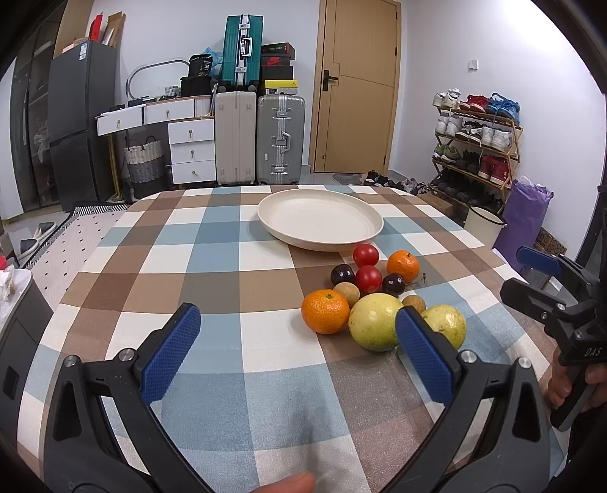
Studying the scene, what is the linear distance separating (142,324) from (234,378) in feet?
0.35

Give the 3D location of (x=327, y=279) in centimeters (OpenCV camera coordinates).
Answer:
(3.5, 4.8, 26.3)

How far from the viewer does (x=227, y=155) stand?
61.70 inches

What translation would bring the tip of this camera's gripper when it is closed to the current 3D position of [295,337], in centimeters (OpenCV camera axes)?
(-0.1, 5.3, 6.1)

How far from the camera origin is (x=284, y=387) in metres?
0.15

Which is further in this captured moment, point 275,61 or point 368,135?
point 368,135

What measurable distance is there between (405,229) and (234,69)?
1.59 meters

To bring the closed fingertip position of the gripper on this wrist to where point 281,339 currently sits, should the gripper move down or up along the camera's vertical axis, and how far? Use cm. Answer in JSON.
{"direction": "down", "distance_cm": 5.3}

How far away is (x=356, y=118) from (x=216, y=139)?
4.610 ft

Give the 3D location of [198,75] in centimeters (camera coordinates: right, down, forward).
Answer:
(-68.4, -113.3, 123.7)

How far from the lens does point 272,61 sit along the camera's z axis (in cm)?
139.3

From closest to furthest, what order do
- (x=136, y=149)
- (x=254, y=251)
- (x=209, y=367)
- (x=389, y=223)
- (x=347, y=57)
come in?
1. (x=209, y=367)
2. (x=254, y=251)
3. (x=389, y=223)
4. (x=136, y=149)
5. (x=347, y=57)

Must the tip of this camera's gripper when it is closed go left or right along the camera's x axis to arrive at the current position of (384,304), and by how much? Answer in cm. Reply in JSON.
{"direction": "right", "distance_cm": 6.8}

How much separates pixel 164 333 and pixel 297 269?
0.679 ft

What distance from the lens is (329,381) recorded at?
0.15 metres

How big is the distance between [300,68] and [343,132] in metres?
0.78

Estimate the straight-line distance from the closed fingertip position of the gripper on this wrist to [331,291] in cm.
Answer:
7.6

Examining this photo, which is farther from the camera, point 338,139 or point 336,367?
point 338,139

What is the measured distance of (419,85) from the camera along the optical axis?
5.611 ft

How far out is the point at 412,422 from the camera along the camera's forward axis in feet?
0.38

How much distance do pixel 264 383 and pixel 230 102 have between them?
5.422 feet

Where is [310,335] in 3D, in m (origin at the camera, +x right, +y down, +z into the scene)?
(0.012, 0.087, 0.194)

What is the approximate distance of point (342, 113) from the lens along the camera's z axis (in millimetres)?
2032

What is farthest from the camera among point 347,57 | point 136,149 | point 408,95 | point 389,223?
point 408,95

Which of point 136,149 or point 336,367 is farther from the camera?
point 136,149

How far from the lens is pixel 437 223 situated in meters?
0.43

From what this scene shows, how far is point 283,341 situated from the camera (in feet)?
0.61
